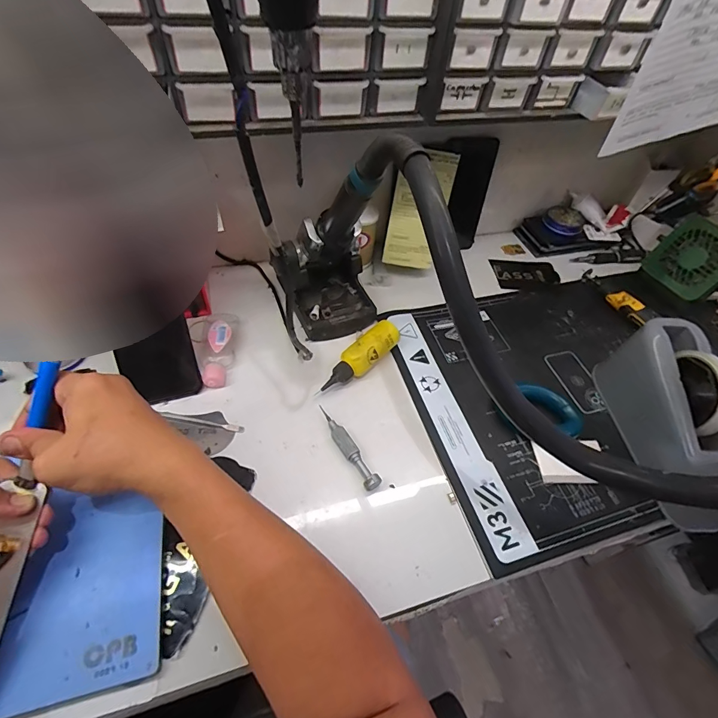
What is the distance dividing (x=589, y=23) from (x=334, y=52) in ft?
0.796

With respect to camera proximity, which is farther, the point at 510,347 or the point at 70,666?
the point at 510,347

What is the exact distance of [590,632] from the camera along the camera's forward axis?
1.010 metres

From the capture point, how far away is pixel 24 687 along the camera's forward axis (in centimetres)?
29.3

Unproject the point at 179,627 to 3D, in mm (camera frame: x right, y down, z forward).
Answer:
(-145, 218, 329)

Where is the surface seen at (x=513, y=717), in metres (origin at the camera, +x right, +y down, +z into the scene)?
(0.337, 0.784, 0.885)

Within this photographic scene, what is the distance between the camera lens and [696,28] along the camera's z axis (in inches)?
8.35

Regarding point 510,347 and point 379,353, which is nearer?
point 379,353

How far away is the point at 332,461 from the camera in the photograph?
41.9 centimetres

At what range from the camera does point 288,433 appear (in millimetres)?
435

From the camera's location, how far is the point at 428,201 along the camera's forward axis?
10.12 inches

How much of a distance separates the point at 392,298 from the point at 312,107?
0.898 ft

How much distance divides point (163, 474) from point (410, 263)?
42.6 cm

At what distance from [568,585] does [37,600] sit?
1.154m

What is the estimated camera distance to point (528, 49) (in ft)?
1.239

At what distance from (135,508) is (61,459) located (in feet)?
0.398

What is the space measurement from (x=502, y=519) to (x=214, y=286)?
1.522 ft

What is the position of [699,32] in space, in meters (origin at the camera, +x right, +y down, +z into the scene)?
(0.180, -0.173, 0.215)

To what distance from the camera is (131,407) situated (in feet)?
0.993

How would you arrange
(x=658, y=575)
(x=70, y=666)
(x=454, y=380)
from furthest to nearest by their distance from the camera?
(x=658, y=575)
(x=454, y=380)
(x=70, y=666)

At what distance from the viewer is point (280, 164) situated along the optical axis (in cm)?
51.6

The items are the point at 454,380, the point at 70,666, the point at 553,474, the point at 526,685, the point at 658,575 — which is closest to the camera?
the point at 70,666

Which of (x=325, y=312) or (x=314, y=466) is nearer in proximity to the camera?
(x=314, y=466)
